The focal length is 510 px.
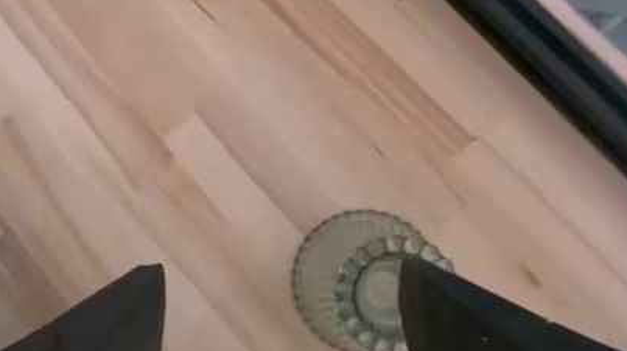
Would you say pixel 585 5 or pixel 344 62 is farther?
pixel 585 5

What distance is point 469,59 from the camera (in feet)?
0.867

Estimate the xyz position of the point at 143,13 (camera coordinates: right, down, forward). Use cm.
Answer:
(-9.3, -8.9, 26.6)

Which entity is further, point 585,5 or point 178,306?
point 585,5

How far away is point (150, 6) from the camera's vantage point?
0.267 meters

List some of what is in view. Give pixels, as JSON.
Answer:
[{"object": "olive-green glass holder", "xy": [369, 284]}]

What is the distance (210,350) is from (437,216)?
12.8 centimetres

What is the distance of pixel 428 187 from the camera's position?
255mm

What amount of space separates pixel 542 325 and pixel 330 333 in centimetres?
17.5

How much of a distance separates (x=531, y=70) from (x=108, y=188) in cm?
21.8

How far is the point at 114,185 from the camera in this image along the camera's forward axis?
0.826 feet

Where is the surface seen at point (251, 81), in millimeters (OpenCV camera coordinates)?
(-33, -49, 261)

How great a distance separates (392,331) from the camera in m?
0.164

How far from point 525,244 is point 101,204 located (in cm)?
21.0

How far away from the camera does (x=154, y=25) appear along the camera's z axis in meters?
0.265

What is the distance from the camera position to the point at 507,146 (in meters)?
0.258

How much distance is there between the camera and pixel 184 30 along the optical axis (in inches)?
10.44
